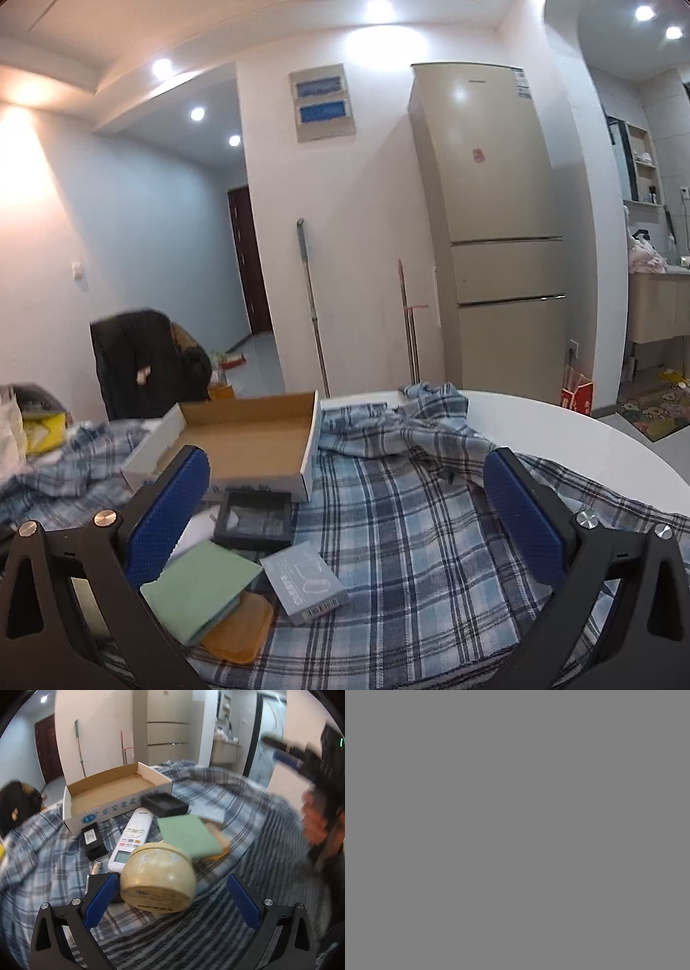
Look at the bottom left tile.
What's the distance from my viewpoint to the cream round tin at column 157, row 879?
Somewhere near 9.3 cm.
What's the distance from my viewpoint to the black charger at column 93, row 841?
Somewhere near 18.1 cm.
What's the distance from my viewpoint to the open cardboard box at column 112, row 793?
Somewhere near 30.2 cm.
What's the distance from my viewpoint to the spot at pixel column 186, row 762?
Somewhere near 42.4 cm.
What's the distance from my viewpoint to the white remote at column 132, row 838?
Somewhere near 18.9 cm.
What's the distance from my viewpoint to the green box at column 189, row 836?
Somewhere near 17.9 cm.
